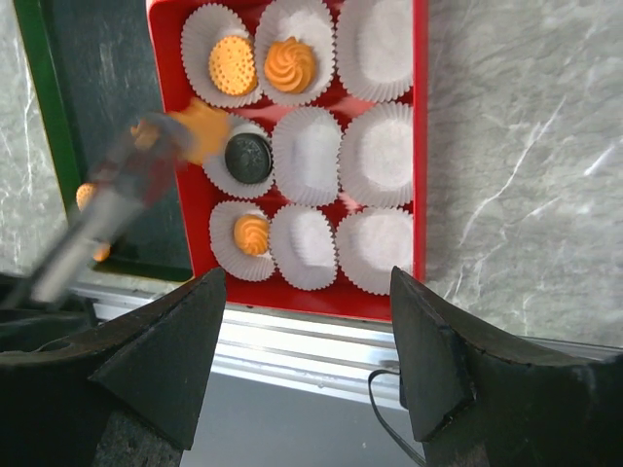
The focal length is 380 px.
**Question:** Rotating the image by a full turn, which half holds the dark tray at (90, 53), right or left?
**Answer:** Left.

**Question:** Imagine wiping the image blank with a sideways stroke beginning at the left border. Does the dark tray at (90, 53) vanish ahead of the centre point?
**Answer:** Yes.

